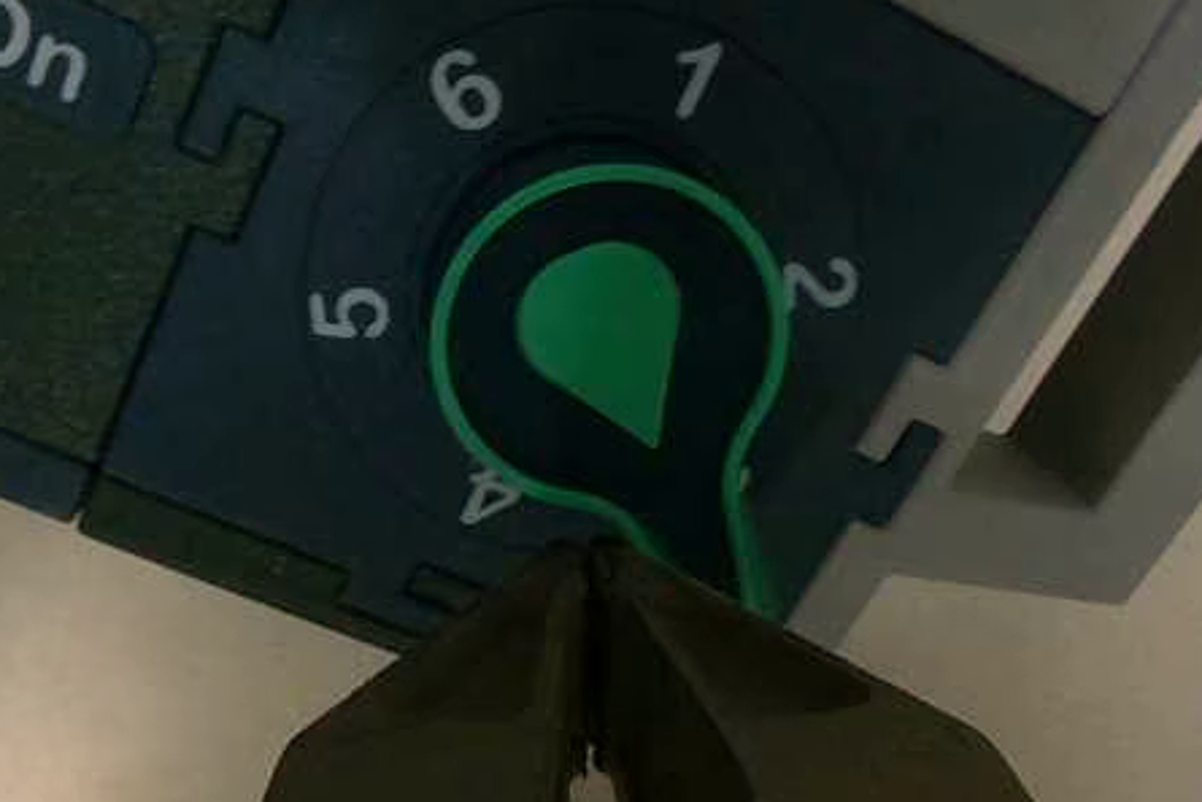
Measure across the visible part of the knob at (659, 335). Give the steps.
Real size ≈ 4.0 cm
Edges: (574, 505), (727, 201)
Size in pixels = √((727 - 574)² + (505 - 201)²) = 340 px
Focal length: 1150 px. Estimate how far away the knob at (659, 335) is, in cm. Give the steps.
Distance from the camera = focal length · real size / size in pixels = 1150 · 4.0 / 340 = 13.5 cm
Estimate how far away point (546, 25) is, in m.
0.141
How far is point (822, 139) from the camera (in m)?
0.148
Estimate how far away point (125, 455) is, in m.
0.157
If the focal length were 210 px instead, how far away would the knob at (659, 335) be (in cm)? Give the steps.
Distance from the camera = focal length · real size / size in pixels = 210 · 4.0 / 340 = 2.5 cm
